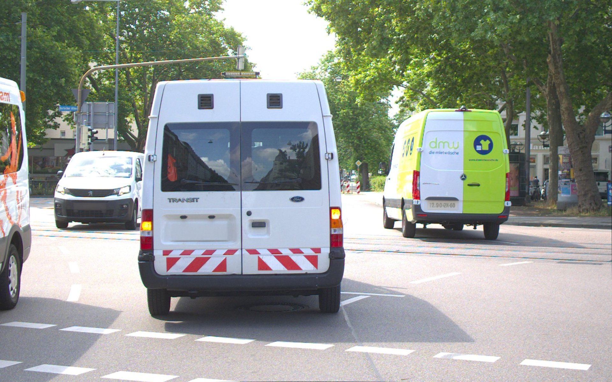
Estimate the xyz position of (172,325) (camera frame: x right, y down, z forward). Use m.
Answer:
(-1.24, 1.30, 10.32)

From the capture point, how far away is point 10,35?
5441 centimetres

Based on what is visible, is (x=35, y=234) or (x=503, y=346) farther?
(x=35, y=234)

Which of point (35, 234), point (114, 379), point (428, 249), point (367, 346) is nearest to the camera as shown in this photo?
point (114, 379)

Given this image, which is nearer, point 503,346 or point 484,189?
point 503,346

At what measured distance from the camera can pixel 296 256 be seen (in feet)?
32.9

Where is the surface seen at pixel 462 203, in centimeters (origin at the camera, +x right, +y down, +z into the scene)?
(306, 32, 2101)

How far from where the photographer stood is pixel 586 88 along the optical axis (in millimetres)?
48531

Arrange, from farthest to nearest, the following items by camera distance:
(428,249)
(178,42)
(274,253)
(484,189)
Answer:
(178,42), (484,189), (428,249), (274,253)

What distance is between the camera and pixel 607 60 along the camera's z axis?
56626 millimetres

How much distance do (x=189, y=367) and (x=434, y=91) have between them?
194 ft

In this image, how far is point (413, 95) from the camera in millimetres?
68704

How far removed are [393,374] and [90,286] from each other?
6450 millimetres

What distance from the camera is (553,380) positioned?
7.74m

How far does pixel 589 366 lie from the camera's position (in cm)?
840

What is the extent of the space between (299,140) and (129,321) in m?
3.24

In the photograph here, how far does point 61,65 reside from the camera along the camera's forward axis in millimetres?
57596

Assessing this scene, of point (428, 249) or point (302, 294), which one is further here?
point (428, 249)

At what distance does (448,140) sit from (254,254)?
11.6 metres

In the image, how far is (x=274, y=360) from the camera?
8553 mm

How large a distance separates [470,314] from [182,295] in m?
2.92

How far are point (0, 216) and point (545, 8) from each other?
28.5m

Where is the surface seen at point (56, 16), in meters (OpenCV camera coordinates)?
(-13.76, -9.45, 60.84)
